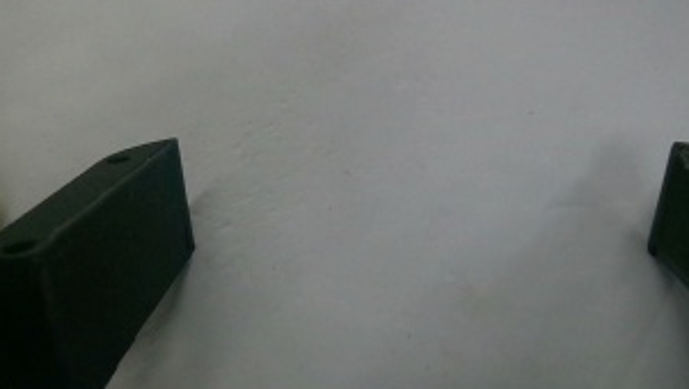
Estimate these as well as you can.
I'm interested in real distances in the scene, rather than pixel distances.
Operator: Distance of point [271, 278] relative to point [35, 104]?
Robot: 6.8 cm
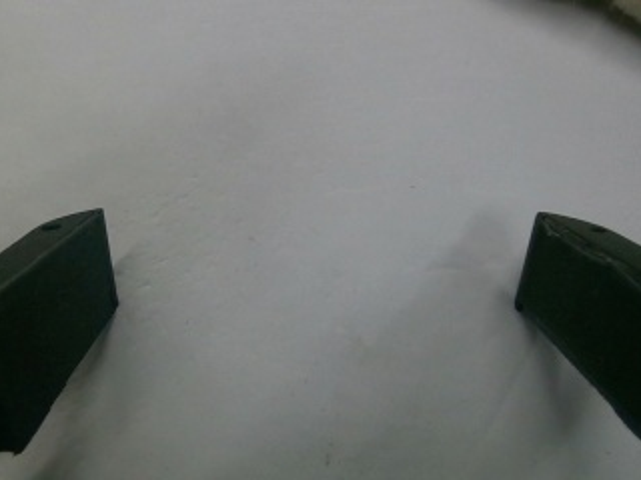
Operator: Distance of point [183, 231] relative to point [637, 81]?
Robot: 14.1 cm
